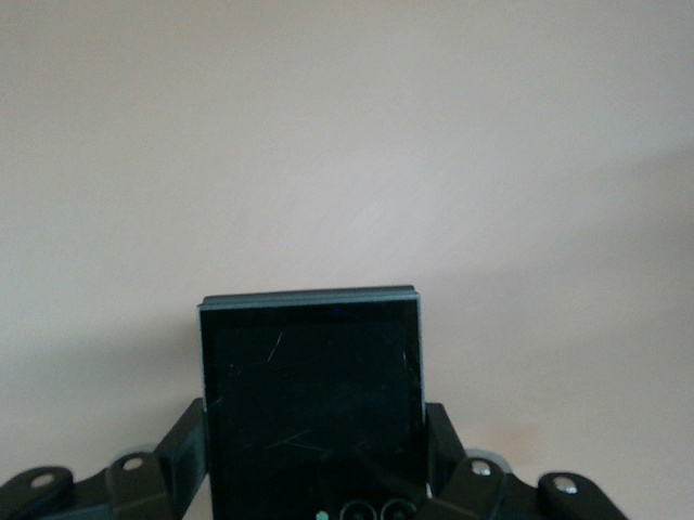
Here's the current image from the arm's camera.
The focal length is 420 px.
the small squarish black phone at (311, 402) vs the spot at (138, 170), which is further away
The spot at (138, 170).
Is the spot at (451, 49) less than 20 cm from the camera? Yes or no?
No.
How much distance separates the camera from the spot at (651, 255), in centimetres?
25.3 cm.
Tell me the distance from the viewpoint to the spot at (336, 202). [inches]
9.4 in.
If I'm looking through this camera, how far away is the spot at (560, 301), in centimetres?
24.8 cm.
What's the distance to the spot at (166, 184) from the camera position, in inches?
9.1 in.
